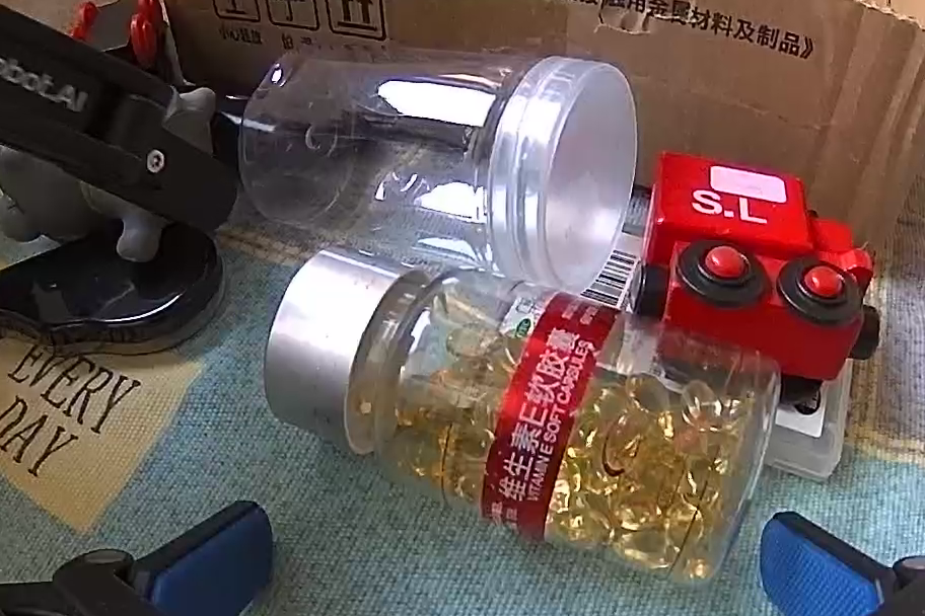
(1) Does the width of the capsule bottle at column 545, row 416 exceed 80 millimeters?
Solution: No
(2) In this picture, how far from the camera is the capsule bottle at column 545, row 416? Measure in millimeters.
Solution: Around 127 millimeters.
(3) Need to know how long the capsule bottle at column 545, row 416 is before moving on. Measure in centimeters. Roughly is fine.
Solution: I'd guess 9 centimeters.
